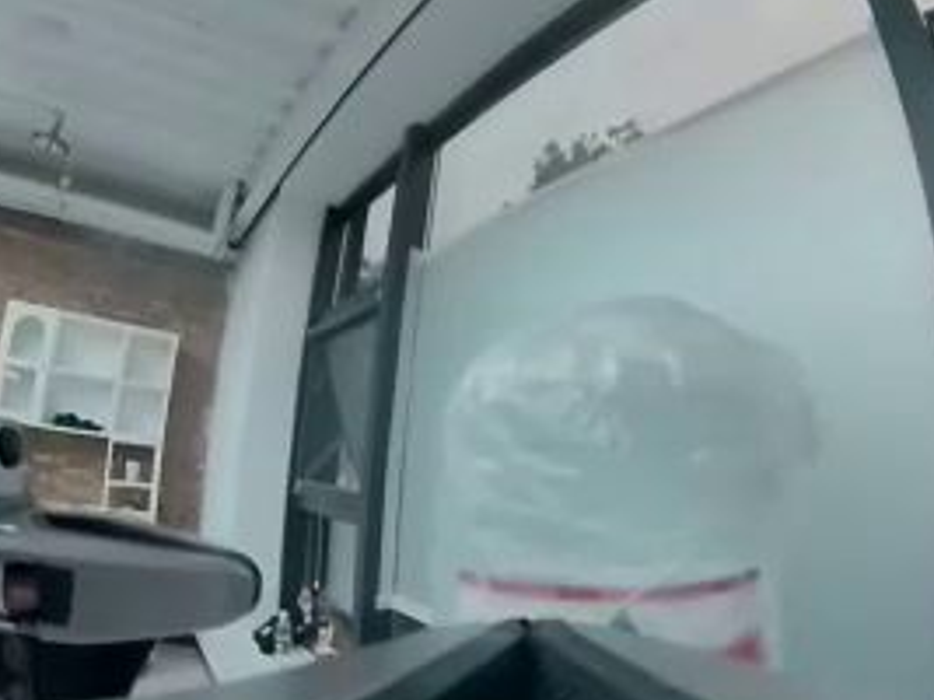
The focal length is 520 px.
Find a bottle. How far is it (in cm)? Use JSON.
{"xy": [620, 460], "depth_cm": 29.3}
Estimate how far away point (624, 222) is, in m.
1.173
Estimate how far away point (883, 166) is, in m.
0.749
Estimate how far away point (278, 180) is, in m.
2.494
